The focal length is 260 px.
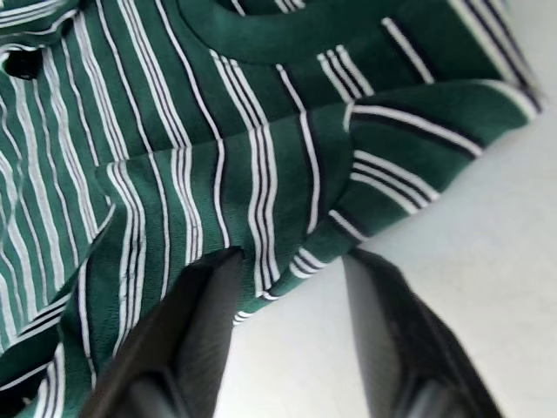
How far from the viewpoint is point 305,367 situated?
0.333 feet

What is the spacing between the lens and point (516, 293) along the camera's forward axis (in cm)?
8.1

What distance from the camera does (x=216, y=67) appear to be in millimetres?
110

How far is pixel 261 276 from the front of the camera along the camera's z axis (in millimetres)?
103

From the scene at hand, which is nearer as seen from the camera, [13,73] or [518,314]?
[518,314]

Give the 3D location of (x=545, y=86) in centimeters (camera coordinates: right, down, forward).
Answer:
(7.9, -4.3, 7.8)

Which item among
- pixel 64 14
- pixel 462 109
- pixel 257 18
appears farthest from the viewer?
pixel 64 14

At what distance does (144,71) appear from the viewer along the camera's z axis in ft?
0.416

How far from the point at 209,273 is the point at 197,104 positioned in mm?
82

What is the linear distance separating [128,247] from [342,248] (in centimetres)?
10.1

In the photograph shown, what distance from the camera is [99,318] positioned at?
0.118 meters

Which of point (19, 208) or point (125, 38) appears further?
point (19, 208)

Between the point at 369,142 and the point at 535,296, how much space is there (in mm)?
69

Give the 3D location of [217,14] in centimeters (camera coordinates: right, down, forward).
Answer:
(-2.6, -8.6, 10.6)

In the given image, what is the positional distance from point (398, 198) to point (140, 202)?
0.371 ft

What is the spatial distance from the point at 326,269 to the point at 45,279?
0.608 feet

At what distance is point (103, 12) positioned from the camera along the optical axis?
138mm

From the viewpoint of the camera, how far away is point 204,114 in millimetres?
114

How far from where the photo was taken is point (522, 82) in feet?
0.243

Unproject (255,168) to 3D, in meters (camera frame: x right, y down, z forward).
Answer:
(-0.011, -0.023, 0.102)

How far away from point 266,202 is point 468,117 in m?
0.068

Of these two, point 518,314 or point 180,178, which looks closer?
point 518,314

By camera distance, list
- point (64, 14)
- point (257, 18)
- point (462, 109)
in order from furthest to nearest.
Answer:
point (64, 14) → point (257, 18) → point (462, 109)
